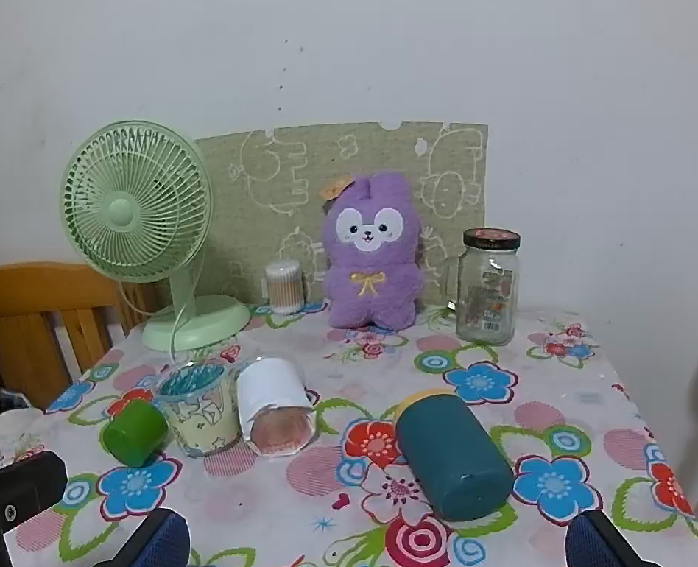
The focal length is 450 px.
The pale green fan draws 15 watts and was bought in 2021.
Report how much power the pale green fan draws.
15 watts
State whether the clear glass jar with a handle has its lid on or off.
Lid on
What's the distance from my viewpoint to the white cup at column 274, row 414 in centimetres?
37.0
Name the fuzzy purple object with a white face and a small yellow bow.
It is a plush toy.
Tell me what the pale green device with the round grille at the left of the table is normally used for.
It is used to blow air and keep people cool.
camera to the green cup at column 134, row 432 distance pls
In centimetres, please.
36.3
